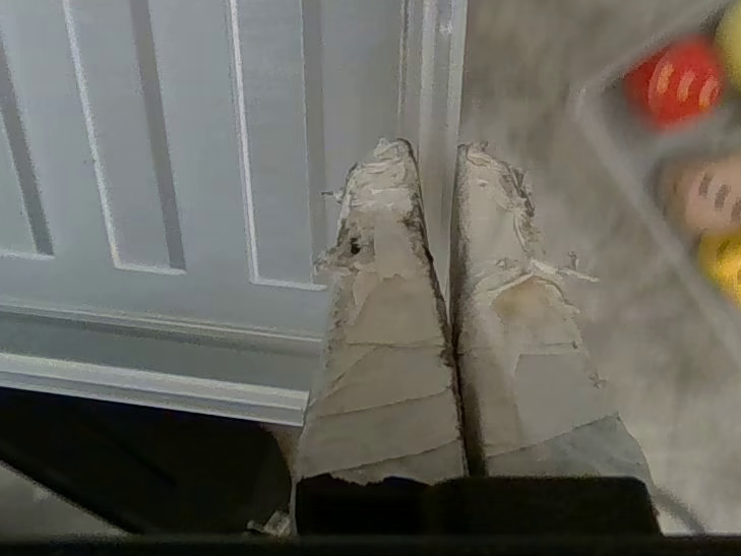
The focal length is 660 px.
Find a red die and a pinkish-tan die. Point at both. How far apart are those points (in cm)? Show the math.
Red die: pixel (674, 83), depth ≈ 41.6 cm
Pinkish-tan die: pixel (705, 185), depth ≈ 43.6 cm
Gap across the image ≈ 7.1 cm
Depth gap = 43.6 - 41.6 = 2.0 cm
Distance = √(gap across the image² + depth gap²) = √(7.1² + 2.0²) = 7.4 cm
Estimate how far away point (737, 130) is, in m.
0.47
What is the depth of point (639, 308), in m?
0.51
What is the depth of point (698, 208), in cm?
43.8
